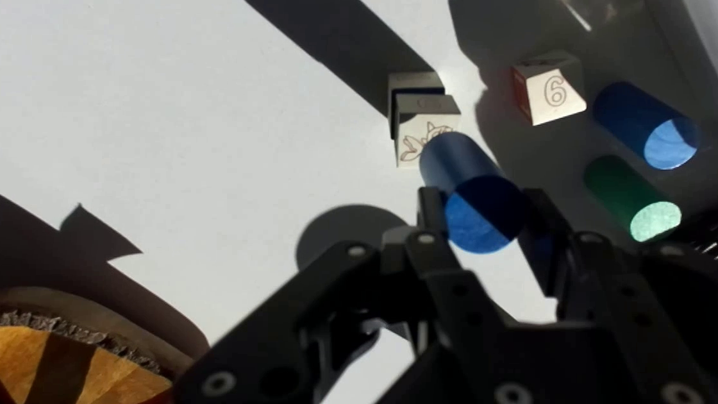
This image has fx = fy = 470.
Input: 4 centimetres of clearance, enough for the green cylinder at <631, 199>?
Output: Yep.
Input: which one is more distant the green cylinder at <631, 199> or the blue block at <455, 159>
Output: The green cylinder.
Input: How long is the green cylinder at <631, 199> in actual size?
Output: 6.3 centimetres.
